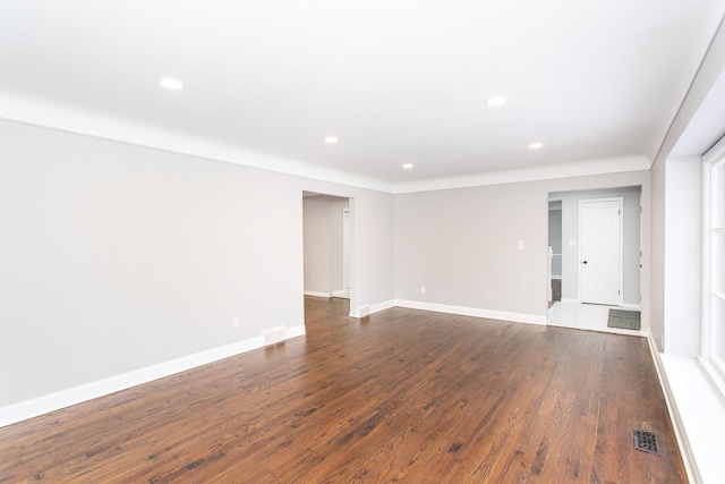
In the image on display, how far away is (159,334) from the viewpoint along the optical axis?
3488mm

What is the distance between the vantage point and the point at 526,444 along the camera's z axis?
2309mm

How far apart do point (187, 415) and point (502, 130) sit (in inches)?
146

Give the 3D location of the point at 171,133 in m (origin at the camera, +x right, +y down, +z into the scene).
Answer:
(-1.87, -1.06, 3.50)

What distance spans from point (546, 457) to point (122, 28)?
10.9 ft

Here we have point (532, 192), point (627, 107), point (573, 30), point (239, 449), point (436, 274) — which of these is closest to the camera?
point (573, 30)

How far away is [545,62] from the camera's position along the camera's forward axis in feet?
6.95

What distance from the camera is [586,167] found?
5.04 m

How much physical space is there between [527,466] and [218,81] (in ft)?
10.1

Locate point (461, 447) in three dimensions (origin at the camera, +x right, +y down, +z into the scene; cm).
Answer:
(64, 131, 229)

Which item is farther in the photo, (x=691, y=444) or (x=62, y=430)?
(x=62, y=430)

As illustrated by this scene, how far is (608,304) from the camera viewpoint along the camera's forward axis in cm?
689

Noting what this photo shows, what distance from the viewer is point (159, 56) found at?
6.68ft

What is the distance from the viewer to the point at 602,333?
493 centimetres

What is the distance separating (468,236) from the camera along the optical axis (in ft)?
20.0

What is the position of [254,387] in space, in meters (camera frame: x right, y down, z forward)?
(-0.99, 1.32, 3.26)

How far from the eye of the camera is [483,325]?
5.41 meters

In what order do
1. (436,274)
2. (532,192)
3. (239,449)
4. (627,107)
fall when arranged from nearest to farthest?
(239,449) < (627,107) < (532,192) < (436,274)

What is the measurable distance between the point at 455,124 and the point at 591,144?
190cm

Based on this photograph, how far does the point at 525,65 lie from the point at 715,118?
1165 mm

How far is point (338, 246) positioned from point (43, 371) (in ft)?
19.1

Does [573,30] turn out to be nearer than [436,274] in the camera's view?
Yes
